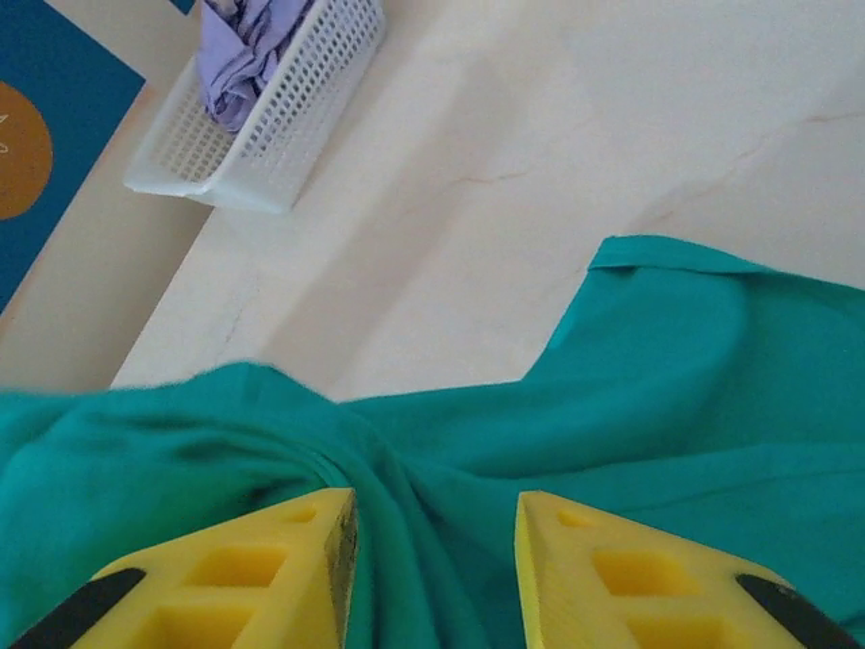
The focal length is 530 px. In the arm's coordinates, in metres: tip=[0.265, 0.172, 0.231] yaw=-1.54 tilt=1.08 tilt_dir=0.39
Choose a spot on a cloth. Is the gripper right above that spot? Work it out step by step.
Cloth: pixel (689, 404)
Where the gripper would land: (682, 581)
Offset right in the image ≈ 0.023 m
Offset up in the image ≈ 0.079 m
Image right, in the arm's axes = (cos(yaw), sin(yaw)) = (cos(-1.54), sin(-1.54)) = (0.031, -1.000)
Image up, in the arm's axes = (-sin(yaw), cos(yaw)) = (1.000, 0.031)
Move = offset right · image right + offset up · image up = 0.023 · (0.031, -1.000) + 0.079 · (1.000, 0.031) = (0.080, -0.021) m
Goal = tip + move = (0.265, 0.172) + (0.080, -0.021) = (0.345, 0.151) m
Length of the move = √(0.080² + (-0.021)²) = 0.083 m
Lined up (within 0.02 m)? 0.083 ≥ 0.02, so no
